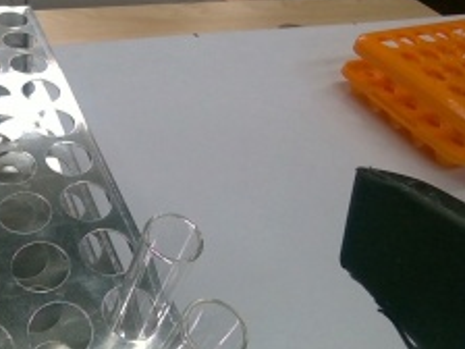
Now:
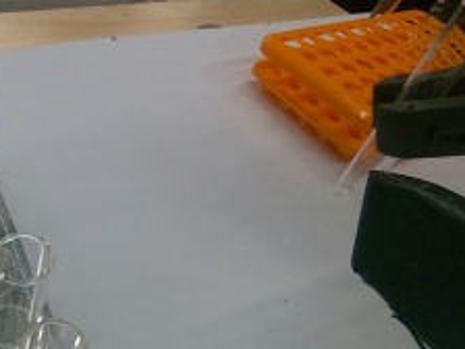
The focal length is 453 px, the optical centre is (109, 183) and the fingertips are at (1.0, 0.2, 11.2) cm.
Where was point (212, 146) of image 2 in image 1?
[301, 147]
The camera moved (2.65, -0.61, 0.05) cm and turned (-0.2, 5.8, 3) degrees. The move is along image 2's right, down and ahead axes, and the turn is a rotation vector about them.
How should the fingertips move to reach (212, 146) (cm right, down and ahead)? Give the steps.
In image 1: (301, 147)
Lens distortion: small
With the camera's turn undone = (301, 147) rotated by (0.2, -5.8, -3) degrees = (247, 138)
Shift in x = 247 - 212 = 35 px
Pixels from centre = 247 - 109 = 138 px
Depth = (focal length * move right - pixels from centre * move ahead) / shift = (453 * 2.65 - 138 * 0.05) / 35 = (1200.45 - 6.9) / 35 = 1193.55 / 35 = 34.1 cm
Right of the camera = (x - centre x) * depth / focal length = (212 - 109) * 34.1 / 453 = 7.8 cm
Down from the camera = (y - centre y) * depth / focal length = (146 - 183) * 34.1 / 453 = -2.8 cm
From the fingertips = (right, down, depth) - fingertips = (7.8, -2.8, 34.1) - (1.0, 0.2, 11.2) = (6.8, -3.0, 22.9) cm
Between the fingers? no
